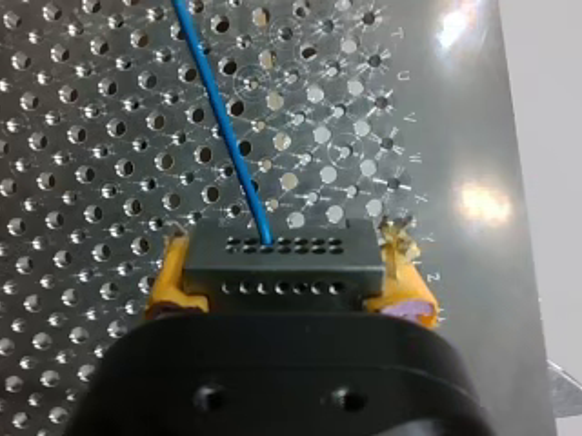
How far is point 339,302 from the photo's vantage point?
116 millimetres

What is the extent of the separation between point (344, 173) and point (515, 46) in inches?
4.10

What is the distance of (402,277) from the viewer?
0.121 m

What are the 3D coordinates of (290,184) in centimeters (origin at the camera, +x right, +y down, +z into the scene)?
(0.0, -1.7, 27.2)

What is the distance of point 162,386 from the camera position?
0.246ft

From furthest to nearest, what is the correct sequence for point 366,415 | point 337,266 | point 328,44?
point 328,44, point 337,266, point 366,415

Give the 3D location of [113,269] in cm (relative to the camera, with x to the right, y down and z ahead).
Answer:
(-9.1, 2.7, 27.7)

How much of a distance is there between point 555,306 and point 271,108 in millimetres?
177

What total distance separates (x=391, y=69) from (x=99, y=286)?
183 mm

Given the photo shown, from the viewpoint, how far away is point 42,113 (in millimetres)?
271

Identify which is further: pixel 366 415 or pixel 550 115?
pixel 550 115

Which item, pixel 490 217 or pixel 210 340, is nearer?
pixel 210 340

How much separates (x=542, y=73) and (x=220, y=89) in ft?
0.522

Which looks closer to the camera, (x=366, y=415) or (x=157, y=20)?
(x=366, y=415)

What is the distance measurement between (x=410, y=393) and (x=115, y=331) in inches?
9.24

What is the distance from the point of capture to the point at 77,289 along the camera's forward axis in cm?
27.9

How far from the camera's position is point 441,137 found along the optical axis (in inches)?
10.63

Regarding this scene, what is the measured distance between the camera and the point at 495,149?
270 millimetres

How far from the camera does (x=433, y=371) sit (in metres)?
0.079

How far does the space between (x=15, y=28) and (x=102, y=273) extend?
5.06 inches

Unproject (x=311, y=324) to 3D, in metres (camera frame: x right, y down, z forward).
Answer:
(0.003, 0.017, 0.086)

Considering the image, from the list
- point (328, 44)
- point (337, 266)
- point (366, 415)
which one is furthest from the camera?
point (328, 44)

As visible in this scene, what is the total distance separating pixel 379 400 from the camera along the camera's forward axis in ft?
0.239
